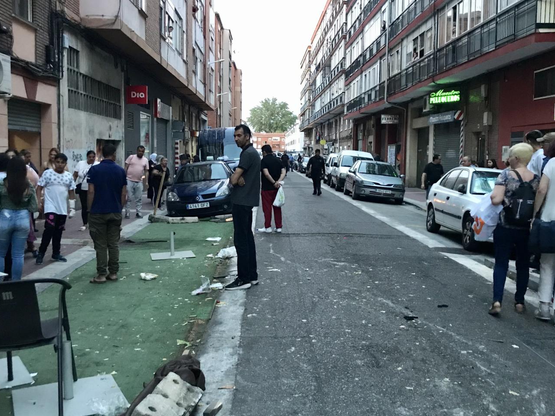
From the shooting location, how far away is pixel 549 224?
558cm

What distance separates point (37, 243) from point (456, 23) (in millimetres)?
19215

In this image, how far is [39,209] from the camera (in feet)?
24.7

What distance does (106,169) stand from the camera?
24.5ft

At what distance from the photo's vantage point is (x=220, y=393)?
4.09 meters

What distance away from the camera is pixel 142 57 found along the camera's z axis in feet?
68.5

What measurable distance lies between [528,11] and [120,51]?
512 inches

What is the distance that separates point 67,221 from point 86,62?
5.49m

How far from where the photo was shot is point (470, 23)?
2158 centimetres

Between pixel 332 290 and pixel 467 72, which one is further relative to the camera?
pixel 467 72

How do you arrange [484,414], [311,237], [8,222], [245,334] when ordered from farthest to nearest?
[311,237] → [8,222] → [245,334] → [484,414]

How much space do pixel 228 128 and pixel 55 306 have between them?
24965 millimetres

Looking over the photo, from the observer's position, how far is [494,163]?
17.3 metres

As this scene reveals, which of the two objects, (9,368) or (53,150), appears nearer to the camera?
(9,368)

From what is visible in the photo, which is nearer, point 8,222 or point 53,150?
point 8,222

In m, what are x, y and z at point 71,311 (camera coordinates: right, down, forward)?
(-2.18, 1.09, 6.08)

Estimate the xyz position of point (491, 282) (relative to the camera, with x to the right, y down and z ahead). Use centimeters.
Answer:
(285, 100, 767)

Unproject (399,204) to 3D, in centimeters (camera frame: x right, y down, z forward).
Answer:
(443, -13, 2082)

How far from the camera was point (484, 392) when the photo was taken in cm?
412

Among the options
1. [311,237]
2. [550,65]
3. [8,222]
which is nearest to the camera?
[8,222]

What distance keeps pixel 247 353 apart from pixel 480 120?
19487 mm

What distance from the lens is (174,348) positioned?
4.99 metres

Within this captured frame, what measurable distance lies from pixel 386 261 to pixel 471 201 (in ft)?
8.83
